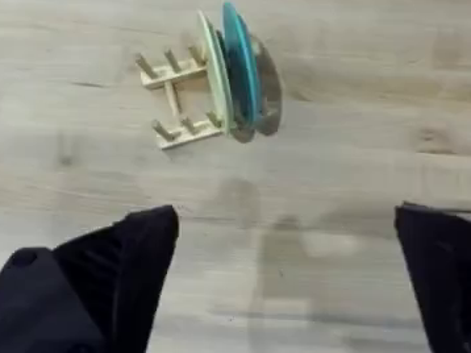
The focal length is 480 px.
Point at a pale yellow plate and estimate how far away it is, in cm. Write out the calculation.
Location: (217, 71)
Edges: (206, 17), (229, 132)
Size in pixels = √((229 − 206)² + (132 − 17)²) = 117 px
Actual size ≈ 9.9 cm
Depth = focal length × actual size / size in pixels = 480 × 9.9 / 117 = 40.6 cm
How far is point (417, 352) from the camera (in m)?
0.477
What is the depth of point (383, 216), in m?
0.493
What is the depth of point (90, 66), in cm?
51.4
